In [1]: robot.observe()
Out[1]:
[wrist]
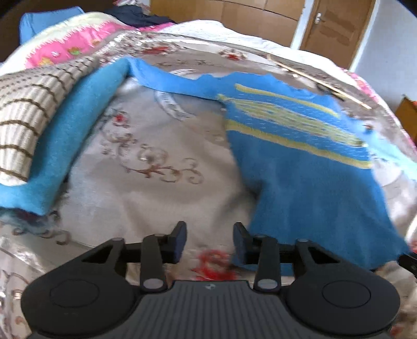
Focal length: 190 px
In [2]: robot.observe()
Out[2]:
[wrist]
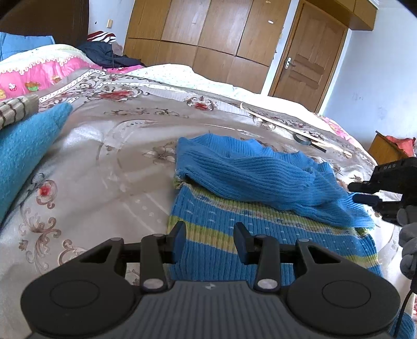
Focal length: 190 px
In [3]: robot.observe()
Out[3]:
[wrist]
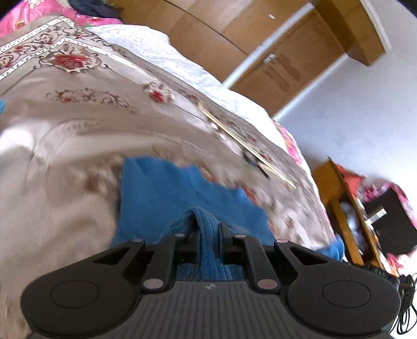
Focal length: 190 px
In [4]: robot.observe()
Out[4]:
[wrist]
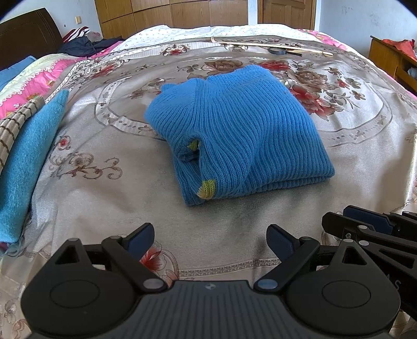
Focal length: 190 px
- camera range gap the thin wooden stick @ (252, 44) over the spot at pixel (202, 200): 378 millimetres.
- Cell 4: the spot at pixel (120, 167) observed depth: 213 millimetres.
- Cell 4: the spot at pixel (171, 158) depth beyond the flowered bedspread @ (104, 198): 39 millimetres.
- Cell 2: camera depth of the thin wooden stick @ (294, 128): 667 millimetres.
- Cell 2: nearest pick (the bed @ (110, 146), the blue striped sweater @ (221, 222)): The blue striped sweater.
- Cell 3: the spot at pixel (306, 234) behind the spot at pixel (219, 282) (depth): 478 millimetres.
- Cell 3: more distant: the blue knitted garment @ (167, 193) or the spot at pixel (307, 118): The spot at pixel (307, 118).
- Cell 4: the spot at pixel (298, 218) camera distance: 171 millimetres.
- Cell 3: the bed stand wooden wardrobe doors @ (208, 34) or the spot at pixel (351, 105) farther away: The spot at pixel (351, 105).
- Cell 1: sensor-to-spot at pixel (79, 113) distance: 213 millimetres.
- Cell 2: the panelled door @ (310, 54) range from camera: 2096 millimetres.
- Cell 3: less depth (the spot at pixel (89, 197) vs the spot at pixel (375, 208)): The spot at pixel (89, 197).
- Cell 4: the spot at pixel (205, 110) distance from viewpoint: 202 millimetres.
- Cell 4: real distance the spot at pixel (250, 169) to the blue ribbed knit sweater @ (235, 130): 42 millimetres.
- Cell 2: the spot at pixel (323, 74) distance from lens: 2243 millimetres.
